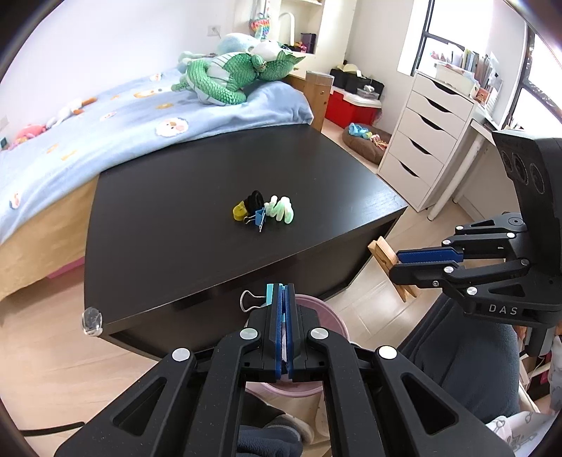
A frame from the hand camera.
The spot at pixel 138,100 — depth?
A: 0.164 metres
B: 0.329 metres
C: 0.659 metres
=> C: 0.659 metres
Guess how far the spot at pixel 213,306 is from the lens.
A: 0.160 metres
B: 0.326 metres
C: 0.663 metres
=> B: 0.326 metres
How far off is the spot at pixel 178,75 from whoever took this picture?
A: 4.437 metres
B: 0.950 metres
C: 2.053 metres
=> B: 0.950 metres
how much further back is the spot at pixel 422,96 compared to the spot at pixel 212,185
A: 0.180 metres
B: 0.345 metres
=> B: 0.345 metres
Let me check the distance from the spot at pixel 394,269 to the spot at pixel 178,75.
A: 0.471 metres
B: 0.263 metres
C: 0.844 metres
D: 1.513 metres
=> D: 1.513 metres
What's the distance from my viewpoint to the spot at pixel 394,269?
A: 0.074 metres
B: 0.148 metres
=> B: 0.148 metres
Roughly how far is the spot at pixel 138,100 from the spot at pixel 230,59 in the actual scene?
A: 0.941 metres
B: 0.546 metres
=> B: 0.546 metres
